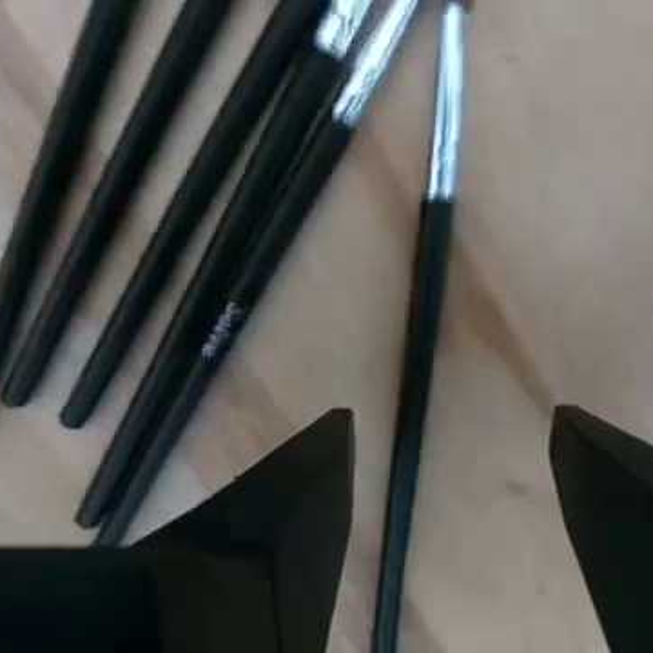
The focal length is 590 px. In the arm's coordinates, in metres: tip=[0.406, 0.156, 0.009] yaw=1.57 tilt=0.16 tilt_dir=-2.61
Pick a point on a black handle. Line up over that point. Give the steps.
Black handle: pixel (20, 274)
Spot straight below the gripper: (448, 418)
Gap right in the image ≈ -0.080 m
Gap up in the image ≈ 0.028 m
Image right, in the arm's axes = (cos(yaw), sin(yaw)) = (cos(1.57), sin(1.57)) = (0.001, 1.000)
Image up, in the arm's axes = (-sin(yaw), cos(yaw)) = (-1.000, 0.001)
Move = gap right × image right + gap up × image up = -0.080 × (0.001, 1.000) + 0.028 × (-1.000, 0.001) = (-0.028, -0.080) m
New position = tip + move = (0.406, 0.156) + (-0.028, -0.080) = (0.378, 0.076) m
Length of the move = √((-0.028)² + (-0.080)²) = 0.085 m
Lined up already (within 0.02 m)? 0.085 ≥ 0.02, so no
